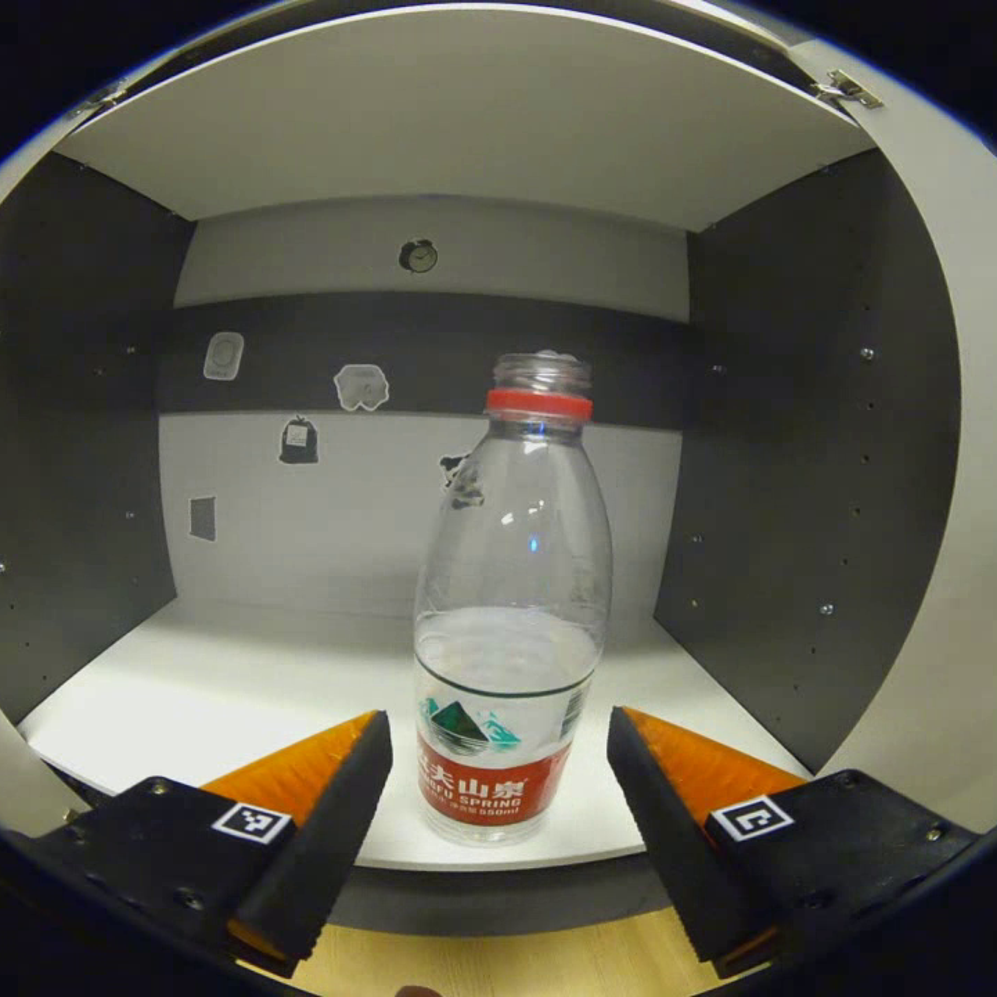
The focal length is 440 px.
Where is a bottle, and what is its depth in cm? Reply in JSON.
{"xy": [514, 576], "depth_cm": 11.7}
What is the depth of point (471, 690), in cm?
11.5
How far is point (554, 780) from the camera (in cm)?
14.0
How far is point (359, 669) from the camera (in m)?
0.304
